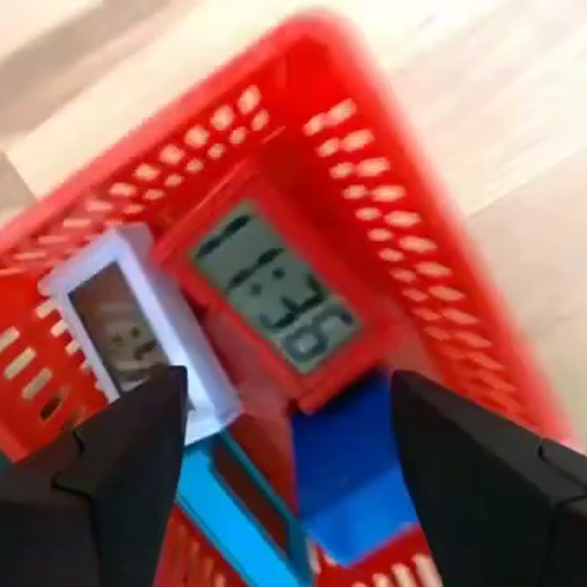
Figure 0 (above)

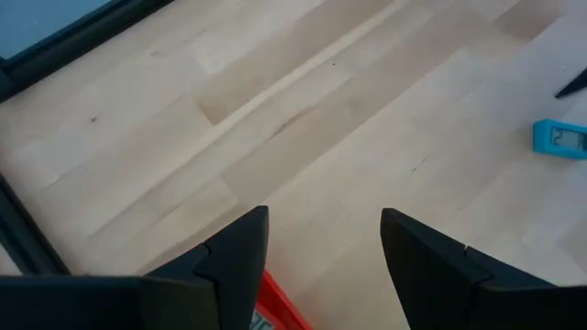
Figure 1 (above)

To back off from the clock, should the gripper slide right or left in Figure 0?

right

